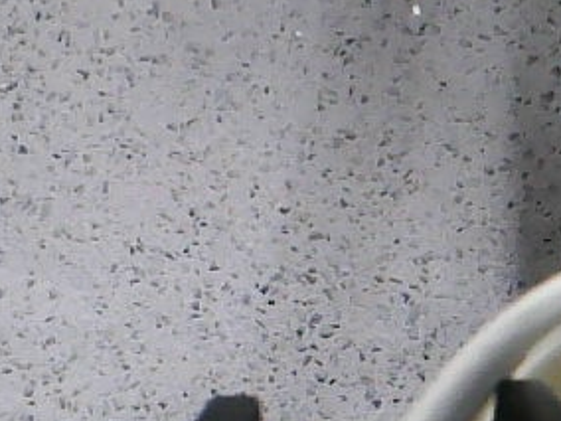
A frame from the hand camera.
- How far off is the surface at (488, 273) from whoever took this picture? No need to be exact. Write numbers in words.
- twenty-two centimetres
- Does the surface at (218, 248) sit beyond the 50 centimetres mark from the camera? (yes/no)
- no
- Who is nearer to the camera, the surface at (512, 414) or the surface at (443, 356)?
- the surface at (512, 414)
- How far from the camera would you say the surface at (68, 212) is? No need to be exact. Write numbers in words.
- twenty-five centimetres
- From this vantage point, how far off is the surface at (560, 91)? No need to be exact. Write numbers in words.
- twenty-two centimetres
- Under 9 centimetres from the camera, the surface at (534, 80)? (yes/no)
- no
